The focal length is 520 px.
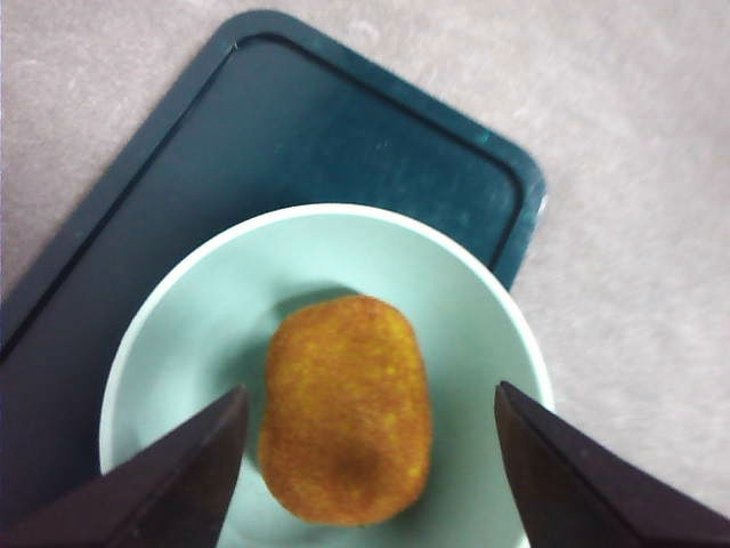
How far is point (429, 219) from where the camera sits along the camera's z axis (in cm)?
22.5

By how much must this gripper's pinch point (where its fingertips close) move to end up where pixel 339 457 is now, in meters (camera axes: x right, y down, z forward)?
(-0.011, 0.023, 0.027)

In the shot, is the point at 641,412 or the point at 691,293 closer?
the point at 641,412

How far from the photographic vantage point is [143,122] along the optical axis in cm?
21.2

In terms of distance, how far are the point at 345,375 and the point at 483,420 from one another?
0.165ft

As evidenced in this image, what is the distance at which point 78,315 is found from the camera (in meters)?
0.189

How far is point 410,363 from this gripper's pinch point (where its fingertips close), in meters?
0.045

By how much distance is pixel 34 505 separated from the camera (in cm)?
17.1

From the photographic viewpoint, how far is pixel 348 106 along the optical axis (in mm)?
234

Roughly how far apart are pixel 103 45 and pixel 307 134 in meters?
0.095

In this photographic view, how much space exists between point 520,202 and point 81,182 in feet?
0.602

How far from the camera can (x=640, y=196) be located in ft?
0.832

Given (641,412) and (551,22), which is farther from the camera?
(551,22)

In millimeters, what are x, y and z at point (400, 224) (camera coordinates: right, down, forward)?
(9, -16, 162)

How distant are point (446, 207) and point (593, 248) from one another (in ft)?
0.239

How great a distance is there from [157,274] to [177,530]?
12.8 cm

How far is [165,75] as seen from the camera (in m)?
0.225

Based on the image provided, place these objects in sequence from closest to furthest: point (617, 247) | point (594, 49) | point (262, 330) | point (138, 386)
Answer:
point (138, 386) < point (262, 330) < point (617, 247) < point (594, 49)

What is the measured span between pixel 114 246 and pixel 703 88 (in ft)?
0.996

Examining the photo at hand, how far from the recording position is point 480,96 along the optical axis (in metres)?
0.253

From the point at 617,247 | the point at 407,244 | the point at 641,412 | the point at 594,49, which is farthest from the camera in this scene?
the point at 594,49

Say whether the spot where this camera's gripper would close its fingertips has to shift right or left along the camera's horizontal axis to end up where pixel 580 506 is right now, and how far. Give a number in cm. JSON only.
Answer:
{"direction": "right", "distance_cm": 3.2}

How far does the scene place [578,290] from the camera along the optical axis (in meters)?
0.233

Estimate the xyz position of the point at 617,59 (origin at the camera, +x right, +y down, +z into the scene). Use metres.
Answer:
(0.129, -0.114, 0.276)

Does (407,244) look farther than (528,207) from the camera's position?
No

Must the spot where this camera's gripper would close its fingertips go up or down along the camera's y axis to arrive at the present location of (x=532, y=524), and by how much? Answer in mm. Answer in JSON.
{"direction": "down", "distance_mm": 19}

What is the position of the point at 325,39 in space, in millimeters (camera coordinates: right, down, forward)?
(-22, -107, 237)
